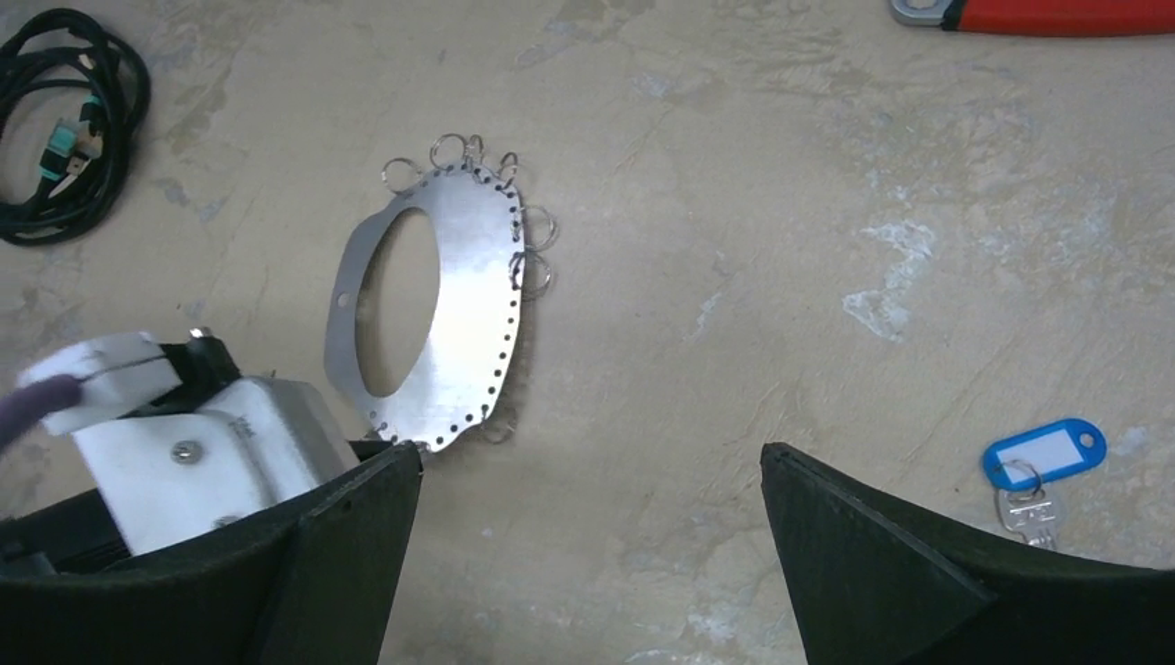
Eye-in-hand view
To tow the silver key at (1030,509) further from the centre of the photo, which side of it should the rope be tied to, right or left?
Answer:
right
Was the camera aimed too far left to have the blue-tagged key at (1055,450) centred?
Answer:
yes
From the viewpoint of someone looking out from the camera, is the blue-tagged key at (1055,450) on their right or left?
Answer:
right
